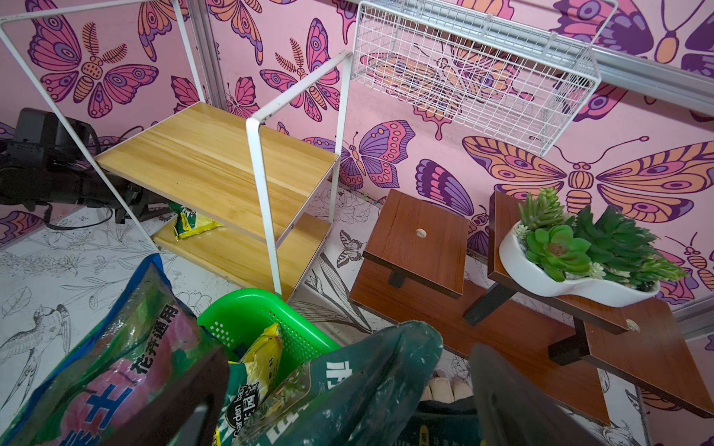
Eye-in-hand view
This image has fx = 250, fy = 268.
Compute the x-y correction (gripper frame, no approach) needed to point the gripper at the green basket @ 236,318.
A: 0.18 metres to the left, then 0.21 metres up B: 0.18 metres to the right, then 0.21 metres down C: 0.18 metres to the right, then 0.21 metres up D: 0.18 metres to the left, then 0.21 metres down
D: 0.18 metres to the left, then 0.21 metres down
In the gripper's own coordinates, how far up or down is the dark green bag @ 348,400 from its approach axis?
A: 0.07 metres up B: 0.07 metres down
B: 0.07 metres down
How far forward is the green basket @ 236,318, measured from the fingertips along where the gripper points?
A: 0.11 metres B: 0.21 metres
B: 0.21 metres
